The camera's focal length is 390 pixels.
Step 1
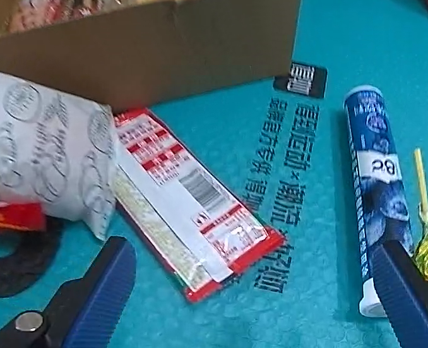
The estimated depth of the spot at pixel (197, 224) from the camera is twenty centimetres.
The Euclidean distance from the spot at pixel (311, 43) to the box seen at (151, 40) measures fifteen centimetres.
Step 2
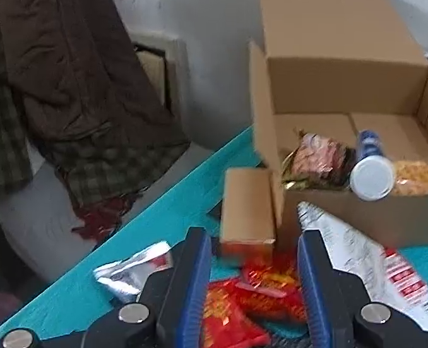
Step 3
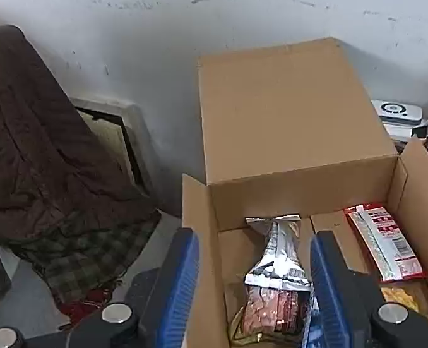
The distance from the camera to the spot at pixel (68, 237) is eighty centimetres.
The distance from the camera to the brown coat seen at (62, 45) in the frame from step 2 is seventy-three centimetres.
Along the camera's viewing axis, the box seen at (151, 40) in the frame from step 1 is twenty-one centimetres out.
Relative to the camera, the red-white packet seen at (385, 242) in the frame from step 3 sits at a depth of forty-one centimetres.
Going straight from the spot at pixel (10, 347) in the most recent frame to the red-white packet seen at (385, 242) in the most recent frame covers forty-two centimetres.
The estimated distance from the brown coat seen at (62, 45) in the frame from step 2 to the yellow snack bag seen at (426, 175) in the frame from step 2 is seventy centimetres.
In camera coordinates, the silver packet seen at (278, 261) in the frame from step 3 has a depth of thirty-eight centimetres.
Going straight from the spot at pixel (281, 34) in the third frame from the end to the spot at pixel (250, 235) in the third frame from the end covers fourteen centimetres.
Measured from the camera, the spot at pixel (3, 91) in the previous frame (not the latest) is sixty-four centimetres away.
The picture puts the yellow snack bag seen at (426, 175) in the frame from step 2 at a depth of thirty-seven centimetres.
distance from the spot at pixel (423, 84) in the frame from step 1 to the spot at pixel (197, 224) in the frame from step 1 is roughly twenty-two centimetres
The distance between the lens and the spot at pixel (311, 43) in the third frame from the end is thirty-one centimetres.
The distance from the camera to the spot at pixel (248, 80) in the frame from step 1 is twenty-seven centimetres.
